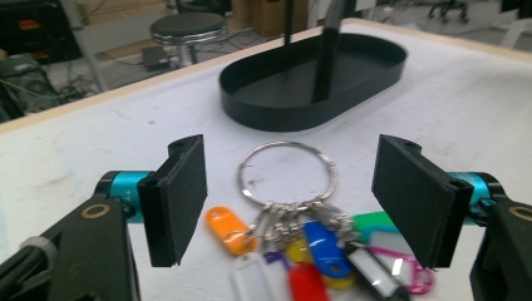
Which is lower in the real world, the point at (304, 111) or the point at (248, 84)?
It's the point at (248, 84).
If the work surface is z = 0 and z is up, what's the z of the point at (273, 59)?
Its height is 1.8 cm.
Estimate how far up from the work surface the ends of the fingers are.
The drop is 9.2 cm.
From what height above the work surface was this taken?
The camera is at 17.0 cm.
